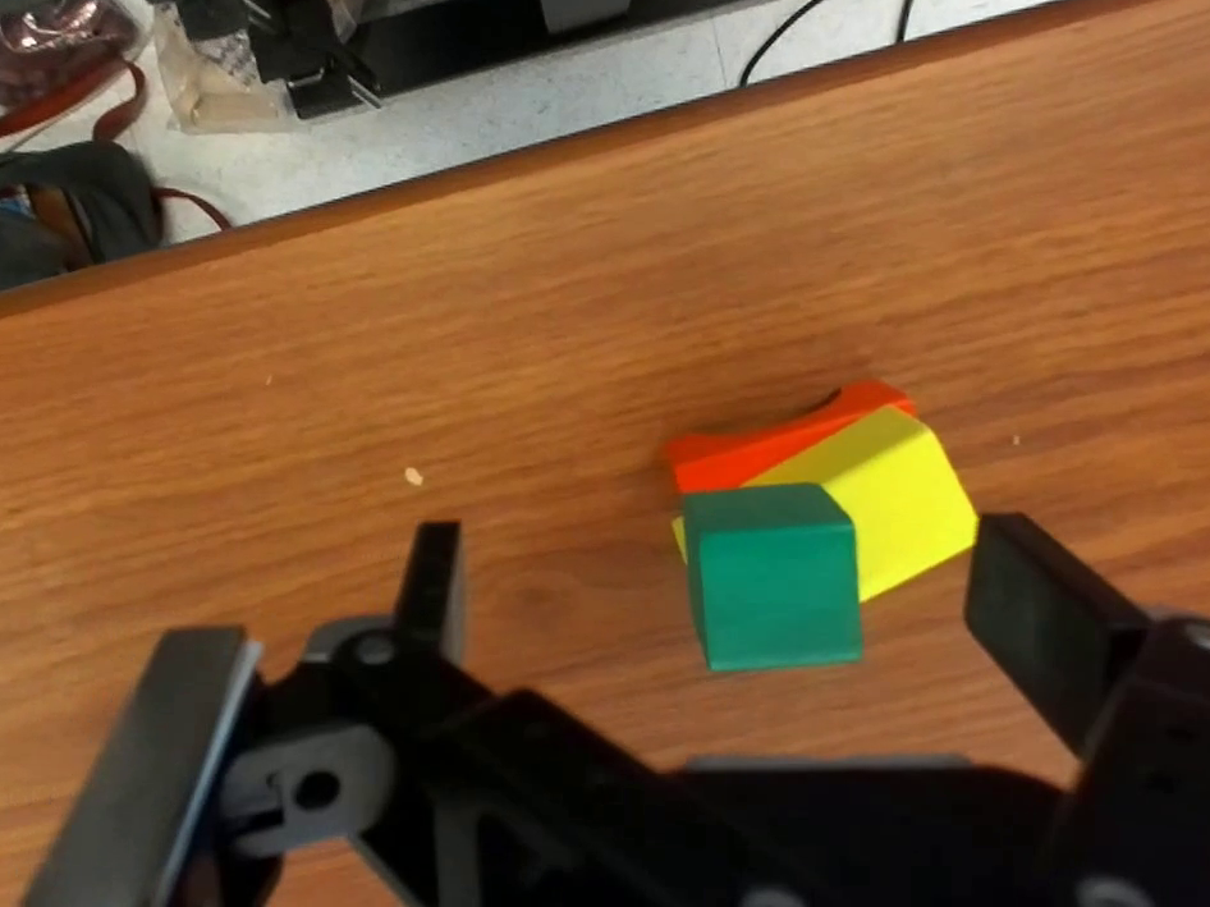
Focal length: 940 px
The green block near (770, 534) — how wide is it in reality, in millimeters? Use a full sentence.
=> The green block near (770, 534) measures 29 mm across.
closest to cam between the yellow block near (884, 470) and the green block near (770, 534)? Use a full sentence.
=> For the yellow block near (884, 470) versus the green block near (770, 534), closer to the camera is the green block.
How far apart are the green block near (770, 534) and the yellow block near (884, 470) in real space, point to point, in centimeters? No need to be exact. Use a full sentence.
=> As the crow flies, the green block near (770, 534) to the yellow block near (884, 470) is 4 cm.
